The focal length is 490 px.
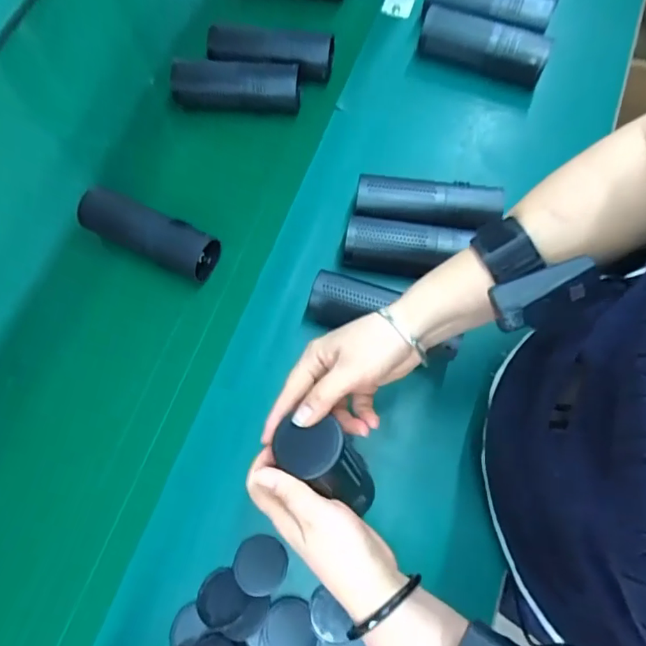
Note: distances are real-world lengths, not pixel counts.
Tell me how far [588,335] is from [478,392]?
23.0cm

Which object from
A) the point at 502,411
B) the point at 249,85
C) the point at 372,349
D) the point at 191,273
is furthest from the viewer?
the point at 249,85

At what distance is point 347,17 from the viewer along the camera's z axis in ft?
2.62

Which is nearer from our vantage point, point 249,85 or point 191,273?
point 191,273

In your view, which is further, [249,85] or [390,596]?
[249,85]

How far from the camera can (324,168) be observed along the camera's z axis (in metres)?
0.66

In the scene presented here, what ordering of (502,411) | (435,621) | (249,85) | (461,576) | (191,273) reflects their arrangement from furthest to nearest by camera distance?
1. (249,85)
2. (191,273)
3. (461,576)
4. (502,411)
5. (435,621)

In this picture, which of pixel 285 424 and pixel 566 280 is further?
pixel 285 424

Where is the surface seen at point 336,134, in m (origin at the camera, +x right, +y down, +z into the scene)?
(0.018, -0.247, 0.648)

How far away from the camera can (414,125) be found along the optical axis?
0.65m

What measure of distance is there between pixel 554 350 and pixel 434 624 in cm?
20.4

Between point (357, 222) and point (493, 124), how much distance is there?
26.4cm

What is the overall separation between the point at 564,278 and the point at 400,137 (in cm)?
39.4

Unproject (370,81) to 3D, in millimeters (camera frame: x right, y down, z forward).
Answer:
(63, -324, 662)

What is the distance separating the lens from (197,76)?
0.64 meters

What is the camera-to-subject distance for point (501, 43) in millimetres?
629

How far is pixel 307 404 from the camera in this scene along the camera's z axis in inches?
14.33

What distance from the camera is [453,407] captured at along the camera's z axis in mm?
543

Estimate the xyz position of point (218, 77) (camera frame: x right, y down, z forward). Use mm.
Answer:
(-136, -318, 639)

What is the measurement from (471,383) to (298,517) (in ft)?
0.93

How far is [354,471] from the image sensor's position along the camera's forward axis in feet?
1.44

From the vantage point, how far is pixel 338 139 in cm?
64.7

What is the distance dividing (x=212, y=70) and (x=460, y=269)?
46.2cm
